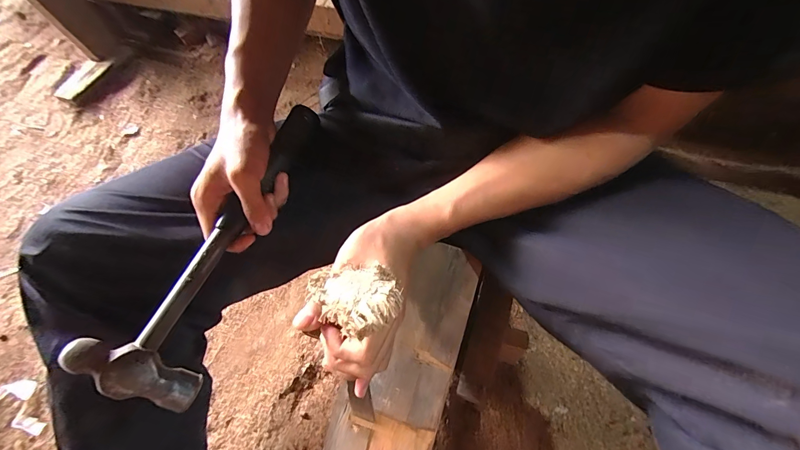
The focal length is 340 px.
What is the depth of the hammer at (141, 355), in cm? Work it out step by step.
Opposite edges: (318, 116), (73, 374)
Real span parallel to the image plane ≈ 34.3 cm
Span in the image = √((318 − 73)² + (374 − 116)²) = 356 px
Depth = focal length × real span ÷ span in the image = 340 × 34.3 ÷ 356 = 32.8 cm
